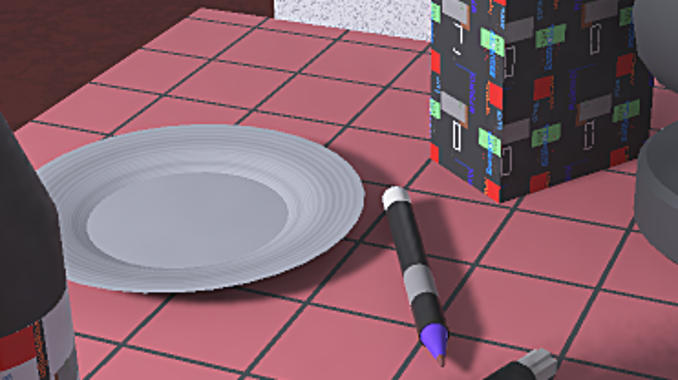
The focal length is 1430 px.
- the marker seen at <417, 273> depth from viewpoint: 63.7 centimetres.
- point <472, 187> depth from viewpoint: 73.7 centimetres.
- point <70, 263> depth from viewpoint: 65.4 centimetres.
